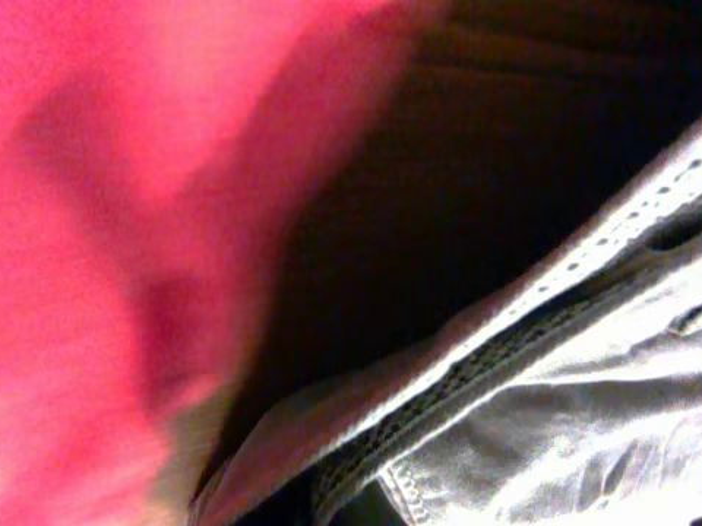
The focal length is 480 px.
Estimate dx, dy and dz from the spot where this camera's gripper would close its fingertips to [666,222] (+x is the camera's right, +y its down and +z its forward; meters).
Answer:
(0.068, -0.042, 0.000)

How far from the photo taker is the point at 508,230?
3.58 inches

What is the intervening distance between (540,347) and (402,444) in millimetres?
32

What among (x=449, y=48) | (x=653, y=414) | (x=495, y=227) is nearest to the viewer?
(x=449, y=48)

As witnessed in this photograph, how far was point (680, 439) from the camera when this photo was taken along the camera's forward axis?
18.3 centimetres

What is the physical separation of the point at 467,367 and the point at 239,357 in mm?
41

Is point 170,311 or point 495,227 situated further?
point 495,227

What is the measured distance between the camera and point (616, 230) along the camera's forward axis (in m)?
0.08

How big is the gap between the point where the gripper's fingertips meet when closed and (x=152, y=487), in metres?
0.04

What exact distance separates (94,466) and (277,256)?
0.05 metres

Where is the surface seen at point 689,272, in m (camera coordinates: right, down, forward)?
(0.074, 0.002, 0.108)

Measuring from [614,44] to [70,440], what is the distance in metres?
0.11

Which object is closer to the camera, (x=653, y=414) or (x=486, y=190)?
(x=486, y=190)

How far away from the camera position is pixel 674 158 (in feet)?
0.26

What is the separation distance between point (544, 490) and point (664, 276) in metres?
0.08

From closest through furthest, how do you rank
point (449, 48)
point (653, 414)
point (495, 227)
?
point (449, 48) → point (495, 227) → point (653, 414)

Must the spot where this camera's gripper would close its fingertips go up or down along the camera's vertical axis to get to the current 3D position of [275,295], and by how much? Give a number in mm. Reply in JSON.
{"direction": "up", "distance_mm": 29}

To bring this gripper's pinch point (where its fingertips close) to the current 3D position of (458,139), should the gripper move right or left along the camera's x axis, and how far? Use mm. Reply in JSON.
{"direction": "right", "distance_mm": 23}

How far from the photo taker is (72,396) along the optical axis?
0.07 metres

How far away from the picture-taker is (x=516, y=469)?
0.14 meters

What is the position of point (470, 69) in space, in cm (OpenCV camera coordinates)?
(1.6, -2.6, 6.5)

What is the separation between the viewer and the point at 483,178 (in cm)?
7.9

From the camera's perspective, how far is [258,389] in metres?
0.09

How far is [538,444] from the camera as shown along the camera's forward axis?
0.14 m

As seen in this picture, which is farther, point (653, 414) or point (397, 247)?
point (653, 414)

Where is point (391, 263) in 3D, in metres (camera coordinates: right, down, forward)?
(0.007, 0.000, 0.082)
